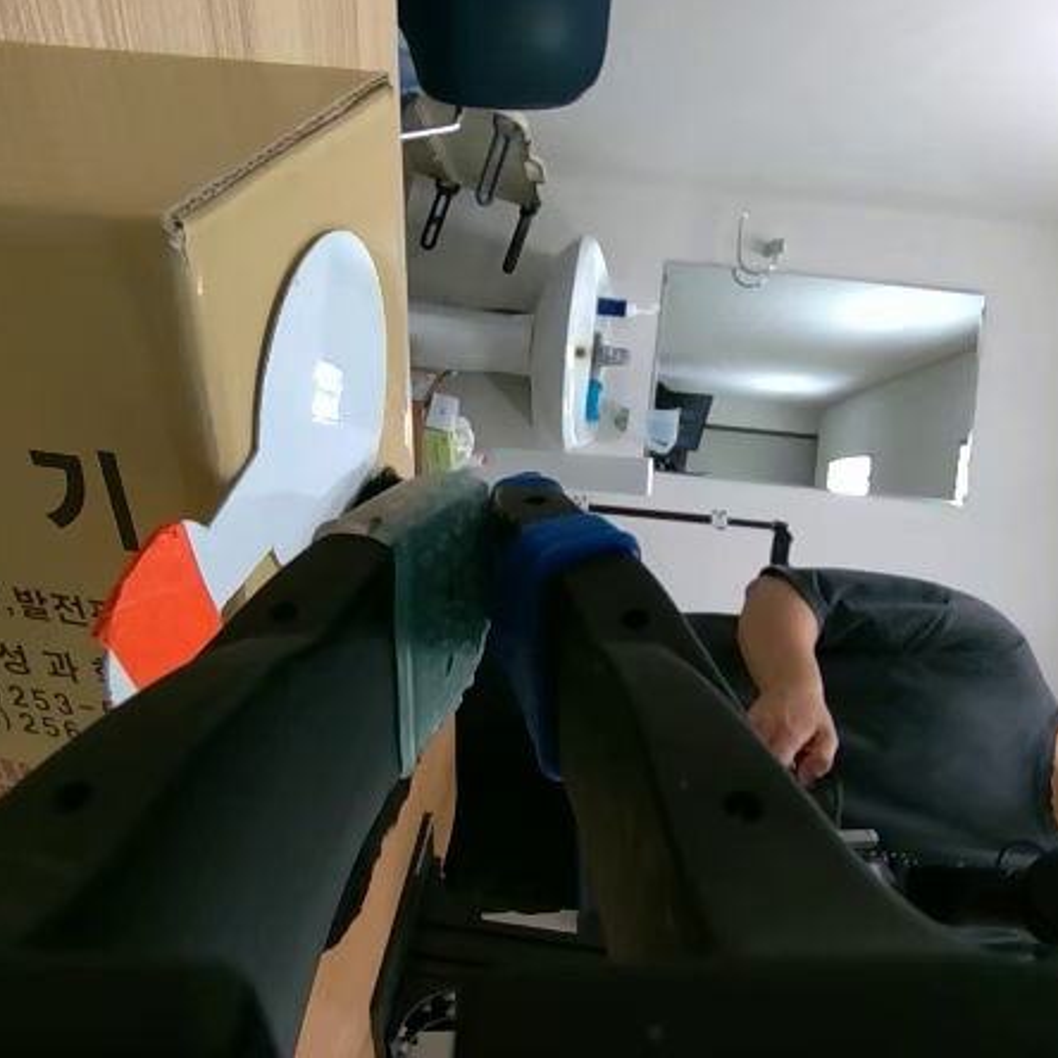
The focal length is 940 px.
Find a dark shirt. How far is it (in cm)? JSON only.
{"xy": [944, 706], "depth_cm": 102.3}
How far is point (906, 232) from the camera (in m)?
2.562
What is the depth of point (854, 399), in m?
2.701
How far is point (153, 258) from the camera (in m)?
0.127
